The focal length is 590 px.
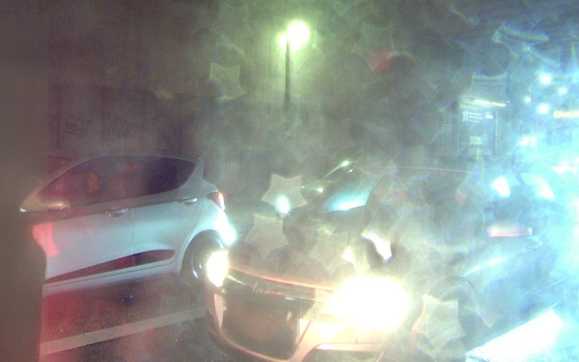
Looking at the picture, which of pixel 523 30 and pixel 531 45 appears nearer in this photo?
pixel 523 30

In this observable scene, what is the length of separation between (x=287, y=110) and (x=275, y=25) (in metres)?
2.34

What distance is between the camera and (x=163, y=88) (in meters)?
13.4

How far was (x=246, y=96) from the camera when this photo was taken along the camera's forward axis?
1546 cm

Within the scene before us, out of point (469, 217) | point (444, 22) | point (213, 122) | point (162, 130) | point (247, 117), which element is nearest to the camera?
point (469, 217)

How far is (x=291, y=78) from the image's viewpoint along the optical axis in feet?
54.7

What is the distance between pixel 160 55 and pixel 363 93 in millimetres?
8287

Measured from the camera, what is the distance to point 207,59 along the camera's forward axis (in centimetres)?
1434

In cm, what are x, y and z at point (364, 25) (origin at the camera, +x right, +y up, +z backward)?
(238, 485, -1910)

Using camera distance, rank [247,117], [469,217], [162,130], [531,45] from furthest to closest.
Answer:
[531,45], [247,117], [162,130], [469,217]

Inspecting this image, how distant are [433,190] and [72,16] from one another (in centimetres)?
846

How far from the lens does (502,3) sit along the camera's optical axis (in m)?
16.2

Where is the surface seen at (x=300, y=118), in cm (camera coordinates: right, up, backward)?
(31, 176, -1714)

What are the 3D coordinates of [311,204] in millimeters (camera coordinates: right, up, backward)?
(172, -186, -4997)

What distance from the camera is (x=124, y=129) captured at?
1263 centimetres

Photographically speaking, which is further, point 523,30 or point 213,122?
point 523,30

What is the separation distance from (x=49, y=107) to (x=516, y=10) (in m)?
13.0

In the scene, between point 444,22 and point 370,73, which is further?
point 370,73

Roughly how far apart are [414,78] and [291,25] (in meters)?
6.89

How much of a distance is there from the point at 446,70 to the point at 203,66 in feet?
41.1

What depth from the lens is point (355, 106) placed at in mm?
19243

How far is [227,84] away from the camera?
1492 cm

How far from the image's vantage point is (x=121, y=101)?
41.1 feet
